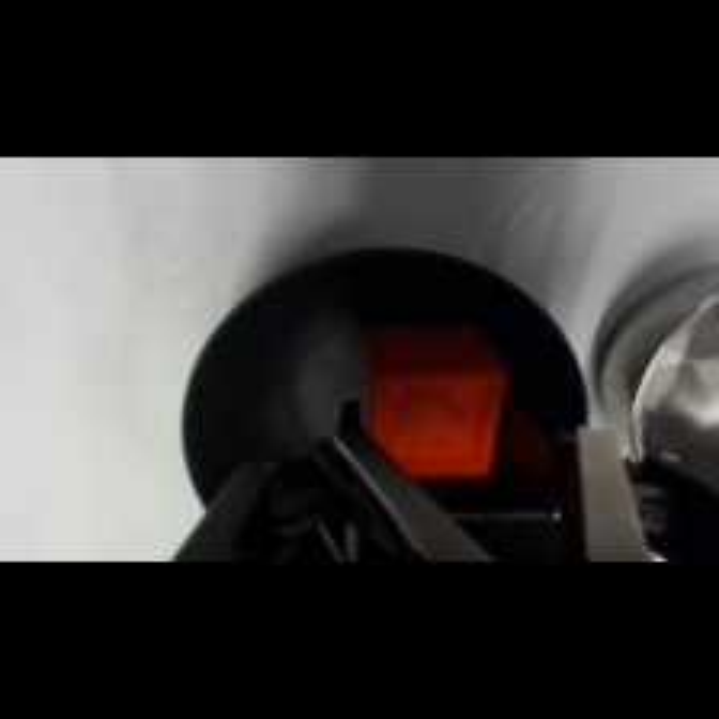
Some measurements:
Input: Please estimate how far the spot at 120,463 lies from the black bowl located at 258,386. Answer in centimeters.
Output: 11.1
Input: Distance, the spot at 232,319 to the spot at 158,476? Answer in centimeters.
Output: 15.2
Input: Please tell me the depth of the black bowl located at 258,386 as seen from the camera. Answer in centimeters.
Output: 20.6
